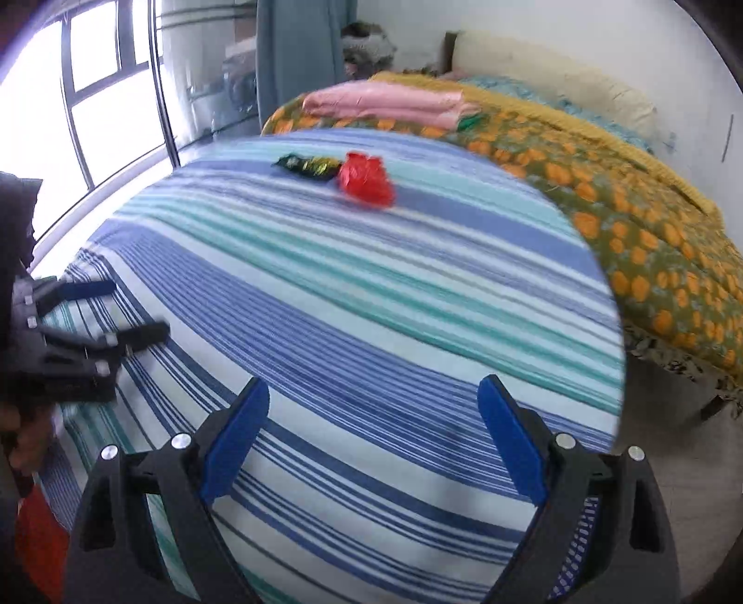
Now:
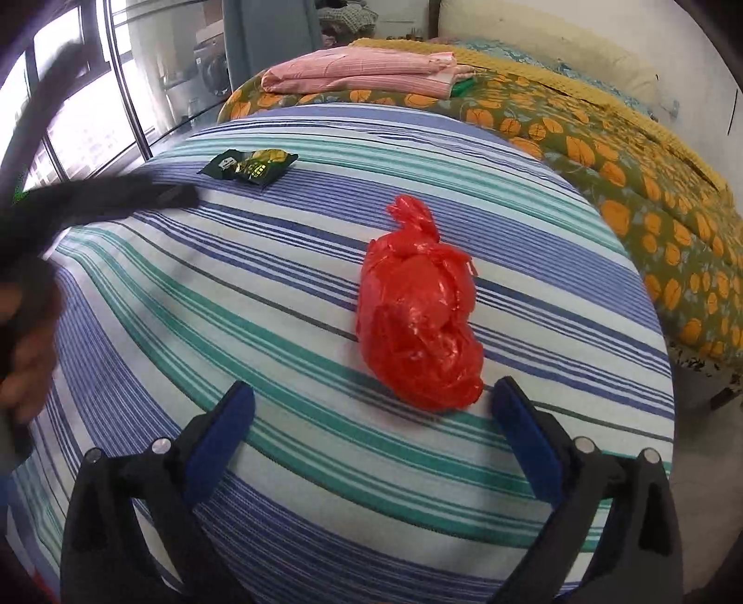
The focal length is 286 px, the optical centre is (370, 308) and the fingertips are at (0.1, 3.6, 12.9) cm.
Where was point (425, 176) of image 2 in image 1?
[432, 189]
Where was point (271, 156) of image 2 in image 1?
[329, 162]
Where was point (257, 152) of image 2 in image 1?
[315, 158]
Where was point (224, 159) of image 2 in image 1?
[290, 159]
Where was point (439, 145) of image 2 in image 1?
[445, 167]
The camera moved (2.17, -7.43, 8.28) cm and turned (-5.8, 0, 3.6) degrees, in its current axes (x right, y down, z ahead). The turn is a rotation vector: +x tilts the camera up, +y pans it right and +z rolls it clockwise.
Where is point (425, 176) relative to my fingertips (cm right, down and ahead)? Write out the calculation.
Same point in image 1: (432, 189)
Lens distortion: too large to triangulate
Depth ~ 20.8 cm
Right of the camera ~ 4.4 cm
Down from the camera ~ -10.5 cm
Offset = (right, down, depth) - fingertips = (4.4, -10.5, 20.8) - (0.1, 3.6, 12.9) = (4.3, -14.1, 7.9) cm
Would closing now pinch that exact spot? no
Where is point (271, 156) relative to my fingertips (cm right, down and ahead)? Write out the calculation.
Same point in image 1: (329, 162)
Lens distortion: too large to triangulate
Depth ~ 20.5 cm
Right of the camera ~ -8.3 cm
Down from the camera ~ -12.7 cm
Offset = (right, down, depth) - fingertips = (-8.3, -12.7, 20.5) - (0.1, 3.6, 12.9) = (-8.4, -16.3, 7.6) cm
Would closing now pinch that exact spot? no
